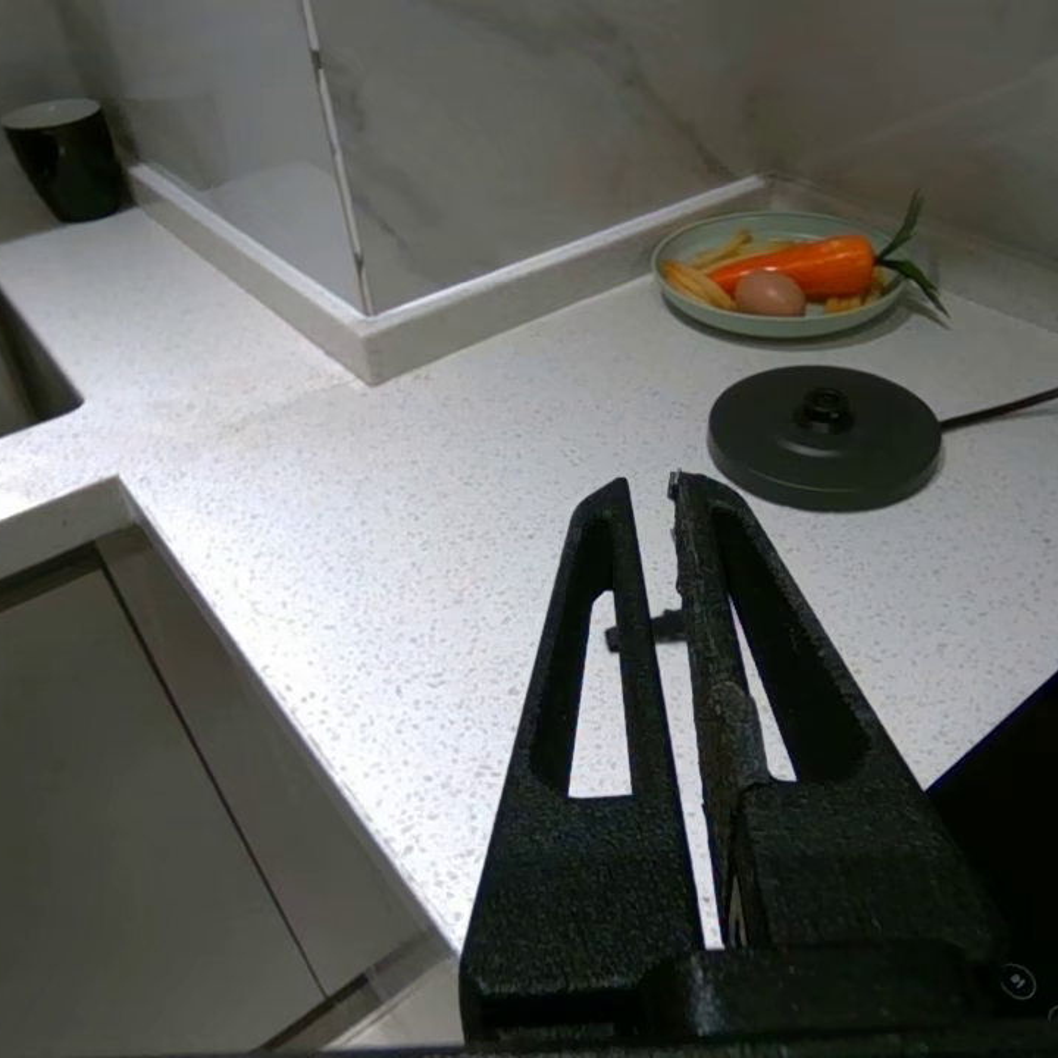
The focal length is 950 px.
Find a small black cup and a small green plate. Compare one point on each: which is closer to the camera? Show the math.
Small black cup: at (56, 130), depth ≈ 89.2 cm
Small green plate: at (873, 310), depth ≈ 67.8 cm
Compare the depths: 67.8 < 89.2
Closer: small green plate
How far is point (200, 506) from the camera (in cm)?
57.7
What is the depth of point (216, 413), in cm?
65.8
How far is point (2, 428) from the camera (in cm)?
101.3
